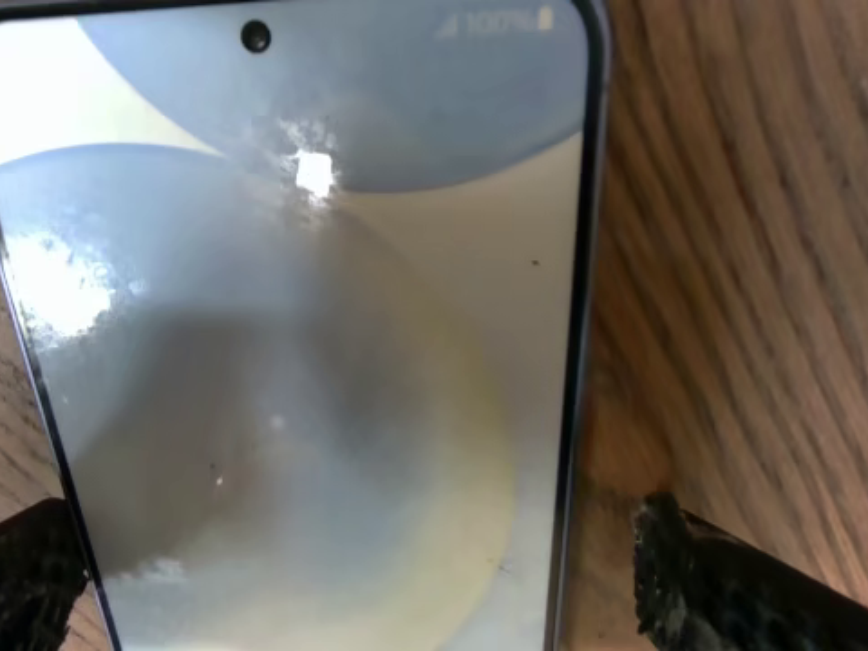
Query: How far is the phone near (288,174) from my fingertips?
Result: About 5.8 centimeters.
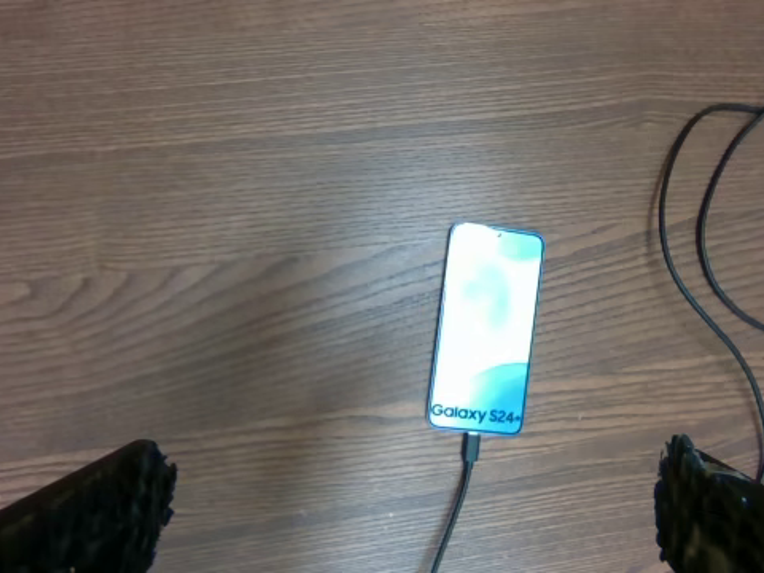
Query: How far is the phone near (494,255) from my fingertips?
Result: About 31.7 centimeters.
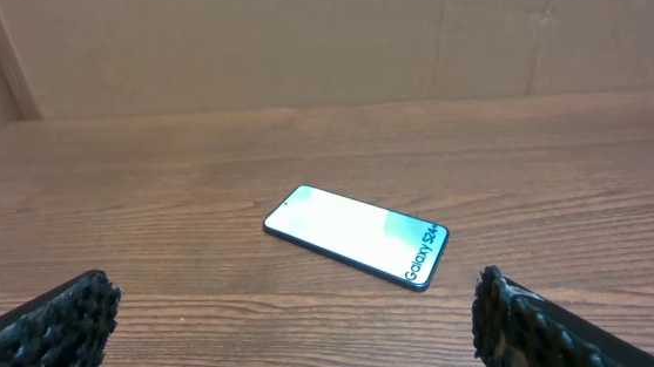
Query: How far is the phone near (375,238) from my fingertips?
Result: About 25.1 centimeters.
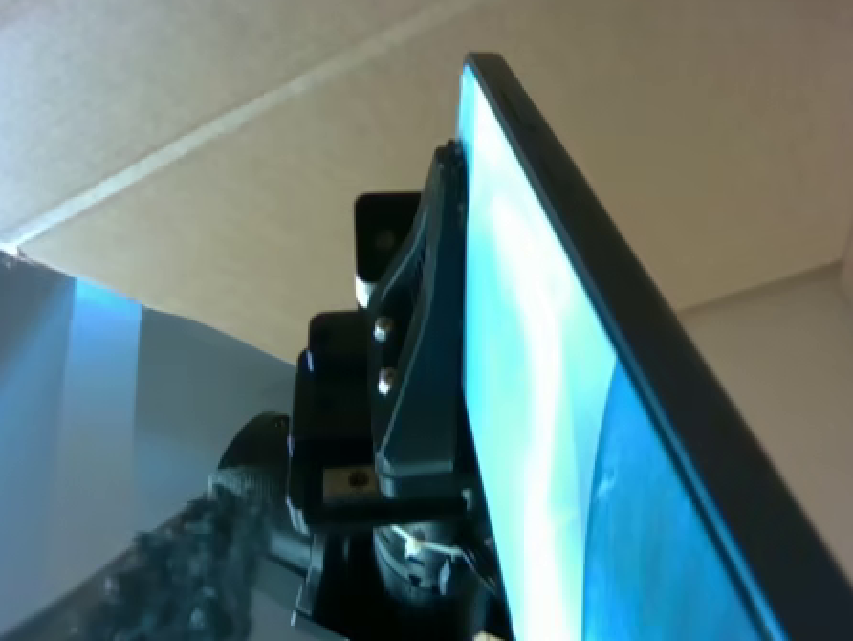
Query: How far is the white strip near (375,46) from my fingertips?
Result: About 39.9 centimeters.
